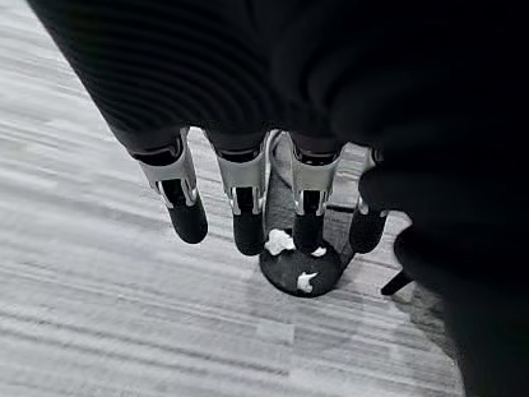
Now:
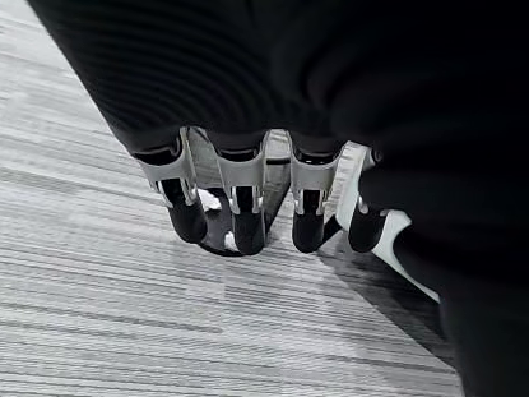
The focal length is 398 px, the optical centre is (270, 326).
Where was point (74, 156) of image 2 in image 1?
hidden
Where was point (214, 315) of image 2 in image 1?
[283, 357]
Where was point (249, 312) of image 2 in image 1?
[317, 356]
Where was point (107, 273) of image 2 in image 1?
[185, 308]
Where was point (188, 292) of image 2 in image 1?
[258, 332]
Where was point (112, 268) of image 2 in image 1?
[190, 304]
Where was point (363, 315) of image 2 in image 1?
[441, 369]
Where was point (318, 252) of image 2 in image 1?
[392, 296]
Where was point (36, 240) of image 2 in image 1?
[125, 274]
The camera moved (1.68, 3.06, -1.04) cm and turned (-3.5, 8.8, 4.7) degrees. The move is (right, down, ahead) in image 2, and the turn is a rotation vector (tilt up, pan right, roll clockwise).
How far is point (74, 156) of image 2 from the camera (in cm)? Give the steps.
Same point in image 1: hidden, so can't triangulate
Depth: about 68.3 cm
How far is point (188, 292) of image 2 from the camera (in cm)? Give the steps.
Same point in image 1: (258, 332)
Lens distortion: small
With the camera's turn undone = (258, 332) rotated by (3.5, -8.8, -4.7) degrees = (196, 311)
Parallax in y = 311 - 292 = 19 px
Pixels from centre = 311 - 326 = -15 px
Depth = (focal length * move down - pixels from centre * move ahead) / parallax = (398 * 3.06 - (-15) * (-1.04)) / 19 = (1217.88 - 15.6) / 19 = 1202.28 / 19 = 63.3 cm
